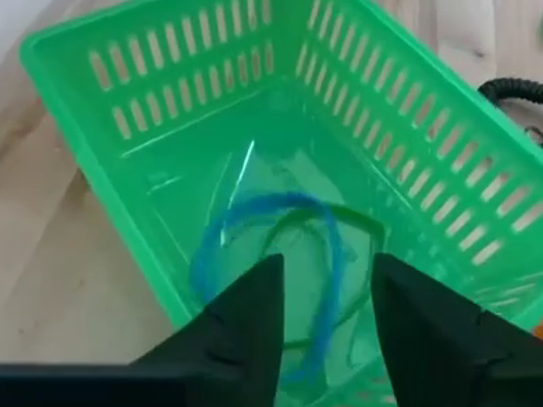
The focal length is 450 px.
Suppose the picture were reflected as in a mirror. Where would the gripper sit relative to the black coil at x=535, y=111, right or left?
Right
If the black coil at x=535, y=111 were shoved to the left across the picture, would it head toward the edge or the middle?
The middle
